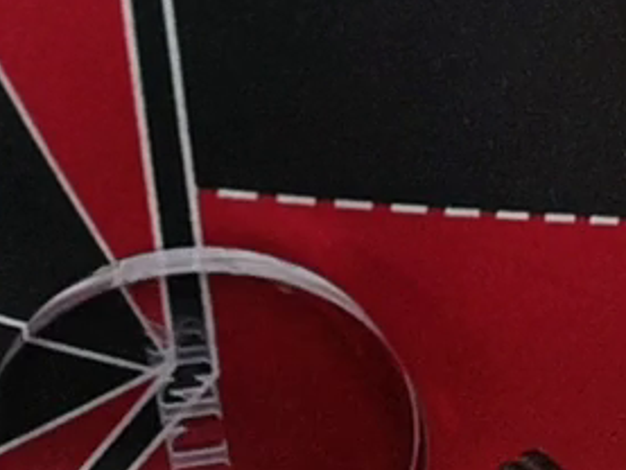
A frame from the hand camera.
(1) how far the point at (39, 143) from the point at (98, 448)
Use inches. Tell me briefly.
Solution: A string stretched from the point at (39, 143) to the point at (98, 448) would measure 1.6 inches.
(2) Tell me how far into the scene the point at (39, 143) sits, measured from the camera. Use inches. Tell me briefly.
Solution: Seen from the camera, the point at (39, 143) lies at a depth of 3.6 inches.
(3) Give me the direct distance from the point at (353, 28) to the point at (518, 369). Use inches. Tell me briefly.
Solution: Taking depth into account, the point at (353, 28) and the point at (518, 369) are 2.2 inches apart.
(4) Work out how far the point at (98, 448) is from the camera's viewpoint. Use inches. Tell me briefly.
Solution: In camera coordinates, the point at (98, 448) has a depth of 3.9 inches.
(5) How much distance separates the camera from the point at (475, 66)? Use inches. Tell me briefly.
Solution: The point at (475, 66) is at a depth of 3.9 inches.
(6) What distance separates the point at (274, 100) from the camera? Use inches. Tell me briefly.
Solution: The range from the camera to the point at (274, 100) is 3.8 inches.
